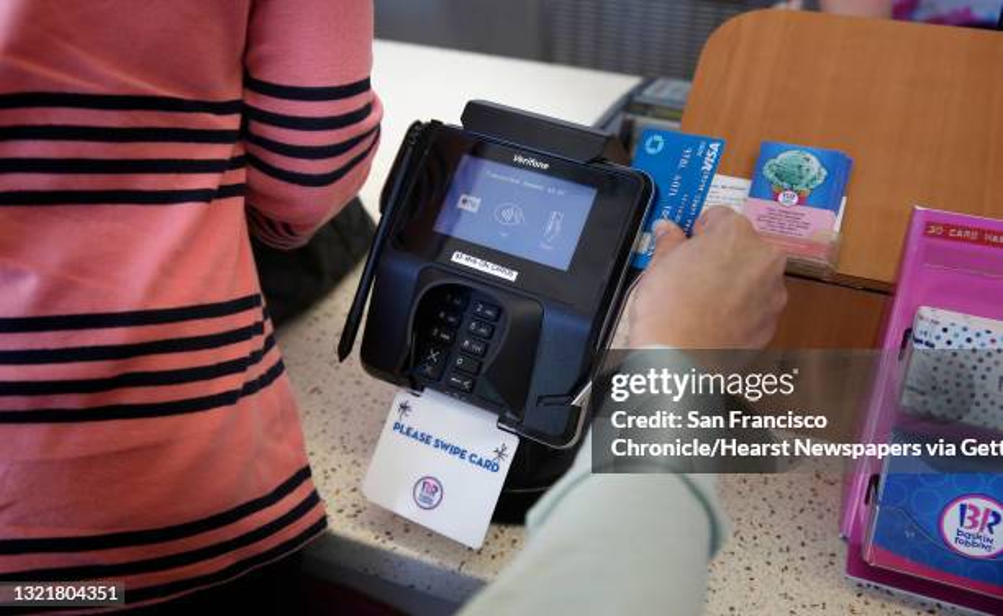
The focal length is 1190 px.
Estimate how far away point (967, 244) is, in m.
0.659
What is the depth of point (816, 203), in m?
0.733
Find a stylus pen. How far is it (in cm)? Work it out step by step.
Position in the image: (381, 235)
Endpoints: (340, 361), (418, 122)
Size in the image = √((418 - 340)² + (361 - 122)²) = 251 px
Real size ≈ 15.5 cm
Depth = focal length · real size / size in the image = 1190 · 15.5 / 251 = 73.5 cm
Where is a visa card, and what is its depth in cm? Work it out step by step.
Position in the image: (674, 179)
Endpoints: (644, 267), (689, 135)
Size in the image = √((689 - 644)² + (267 - 135)²) = 139 px
Real size ≈ 8.3 cm
Depth = focal length · real size / size in the image = 1190 · 8.3 / 139 = 71.1 cm
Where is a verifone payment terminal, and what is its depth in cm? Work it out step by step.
Position in the image: (500, 266)
Endpoints: (513, 469), (536, 115)
Size in the image = √((536 - 513)² + (469 - 115)²) = 355 px
Real size ≈ 21.0 cm
Depth = focal length · real size / size in the image = 1190 · 21.0 / 355 = 70.4 cm
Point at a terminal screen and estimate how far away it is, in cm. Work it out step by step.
Position in the image: (515, 210)
Endpoints: (446, 194), (584, 226)
Size in the image = √((584 - 446)² + (226 - 194)²) = 142 px
Real size ≈ 8.4 cm
Depth = focal length · real size / size in the image = 1190 · 8.4 / 142 = 70.4 cm
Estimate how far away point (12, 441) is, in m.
0.606
